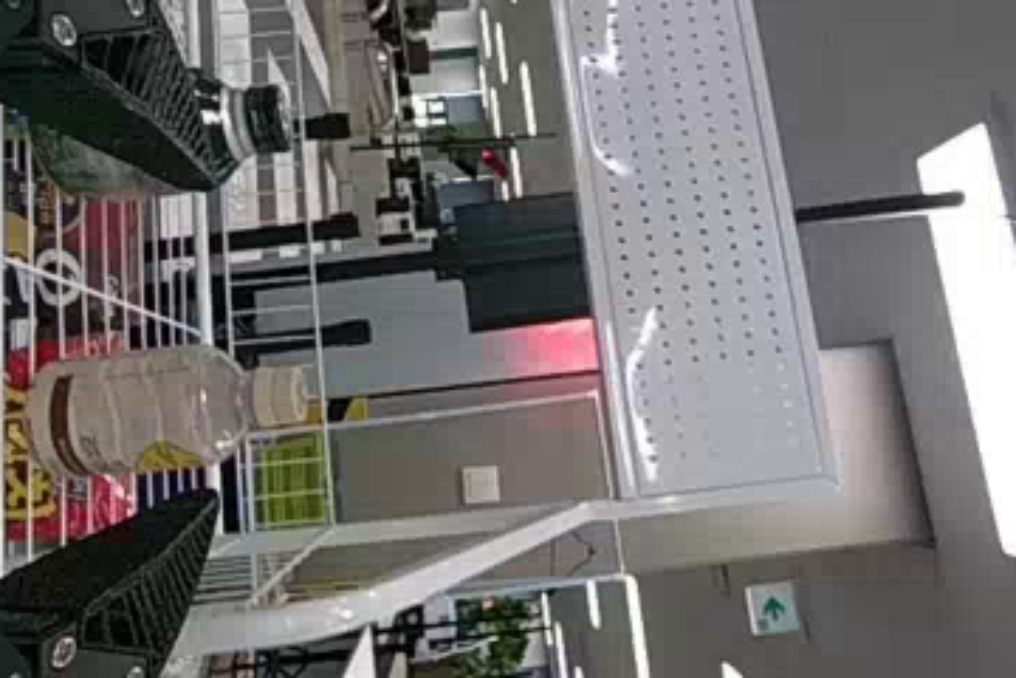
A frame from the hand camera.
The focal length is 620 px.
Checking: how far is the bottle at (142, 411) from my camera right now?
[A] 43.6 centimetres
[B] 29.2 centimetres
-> [B]
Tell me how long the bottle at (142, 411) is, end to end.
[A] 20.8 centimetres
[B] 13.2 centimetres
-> [B]
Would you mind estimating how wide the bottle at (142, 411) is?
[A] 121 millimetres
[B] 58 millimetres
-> [B]
